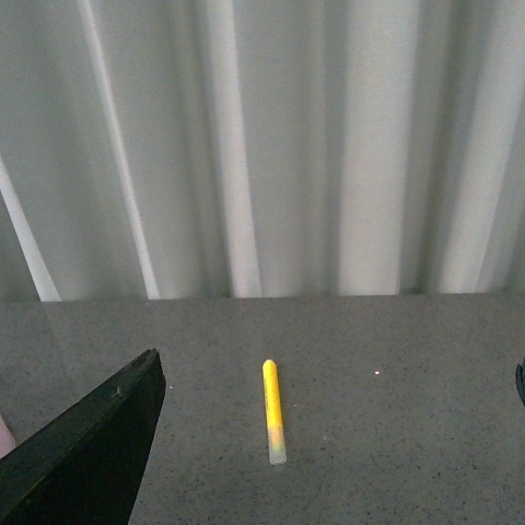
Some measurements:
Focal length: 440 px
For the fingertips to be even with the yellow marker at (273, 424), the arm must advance 22 centimeters.
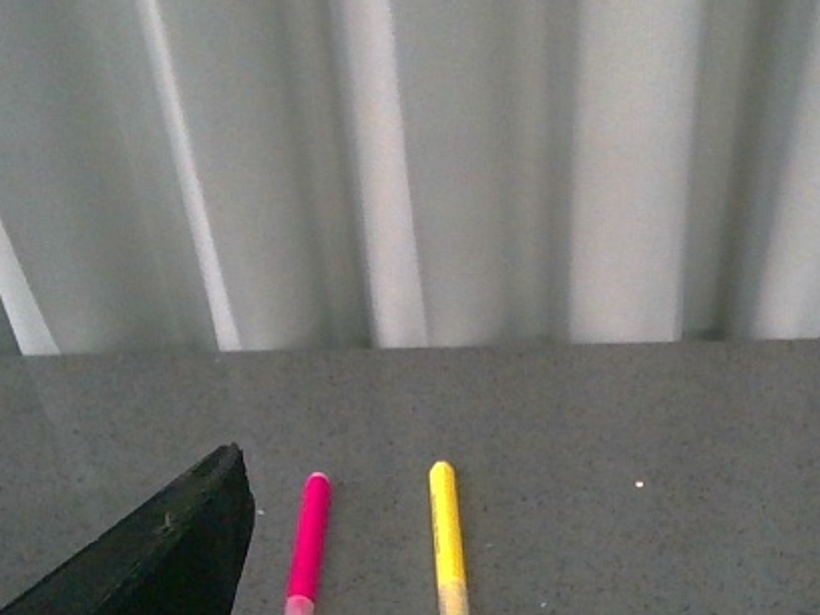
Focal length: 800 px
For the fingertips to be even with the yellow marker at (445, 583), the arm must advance 22 centimeters.
